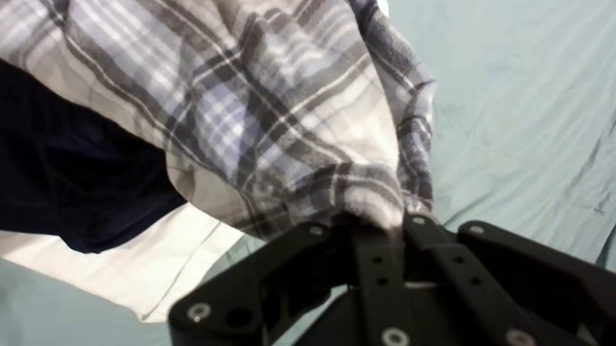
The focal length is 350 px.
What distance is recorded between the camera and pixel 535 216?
839 mm

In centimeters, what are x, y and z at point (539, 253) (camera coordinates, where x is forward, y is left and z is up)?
(10.8, -7.0, -2.4)

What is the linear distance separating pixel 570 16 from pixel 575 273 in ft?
2.59

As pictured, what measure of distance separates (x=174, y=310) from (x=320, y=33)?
0.394 ft

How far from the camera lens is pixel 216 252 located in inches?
18.10

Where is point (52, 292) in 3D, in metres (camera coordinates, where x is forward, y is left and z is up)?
(0.422, 0.308, -0.141)

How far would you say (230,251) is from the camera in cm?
51.7

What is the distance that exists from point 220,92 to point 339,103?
51 millimetres

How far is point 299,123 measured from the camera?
142 millimetres

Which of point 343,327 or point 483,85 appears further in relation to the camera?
point 483,85

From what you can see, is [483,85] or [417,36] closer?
[417,36]

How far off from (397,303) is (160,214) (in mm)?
375

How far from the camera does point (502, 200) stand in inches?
30.00

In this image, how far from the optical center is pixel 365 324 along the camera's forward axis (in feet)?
0.24

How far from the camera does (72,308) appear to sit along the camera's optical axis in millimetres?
440

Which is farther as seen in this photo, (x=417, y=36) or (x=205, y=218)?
(x=417, y=36)

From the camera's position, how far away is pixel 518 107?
2.266 ft

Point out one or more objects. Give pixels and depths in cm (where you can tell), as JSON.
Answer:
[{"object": "dark cloth", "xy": [82, 168], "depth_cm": 27.4}, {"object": "white cloth", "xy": [140, 274], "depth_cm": 42.9}, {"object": "checked cloth", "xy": [269, 110]}]
